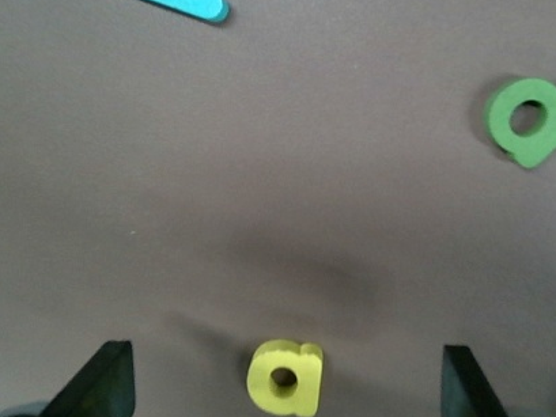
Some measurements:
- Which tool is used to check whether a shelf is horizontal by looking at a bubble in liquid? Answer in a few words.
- A spirit level
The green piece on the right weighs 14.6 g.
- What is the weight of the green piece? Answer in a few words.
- 14.6 g
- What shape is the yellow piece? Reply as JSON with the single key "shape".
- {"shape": "lowercase letter a"}
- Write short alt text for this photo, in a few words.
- Colorful foam-like letters on a plain surface
- Checking: how far is the yellow round-bowled letter seen at [286, 378] from my camera right now in inches?
- 7.6 inches
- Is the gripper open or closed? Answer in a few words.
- Open
